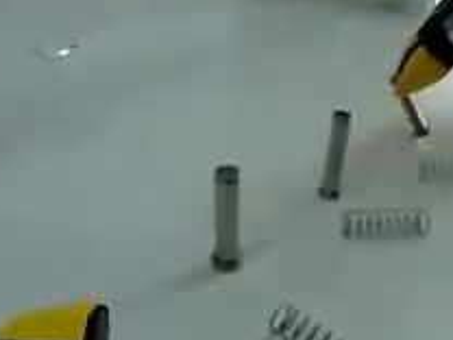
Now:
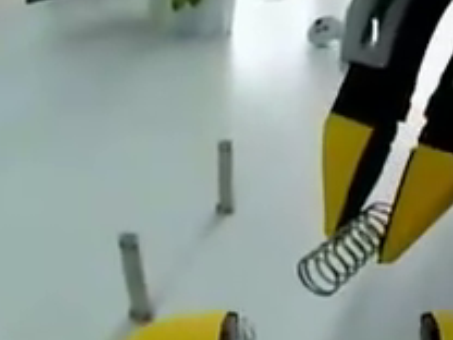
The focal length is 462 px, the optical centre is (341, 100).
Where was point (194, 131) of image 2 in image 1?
hidden
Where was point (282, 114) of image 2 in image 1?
out of view
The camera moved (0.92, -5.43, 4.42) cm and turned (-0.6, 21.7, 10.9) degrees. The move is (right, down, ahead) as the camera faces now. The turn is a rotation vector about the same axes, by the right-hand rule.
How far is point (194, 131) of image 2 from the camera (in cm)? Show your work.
In image 1: hidden, so can't triangulate
Depth: about 47.2 cm
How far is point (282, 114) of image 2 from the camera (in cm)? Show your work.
In image 1: out of view, so can't triangulate
Depth: about 54.4 cm
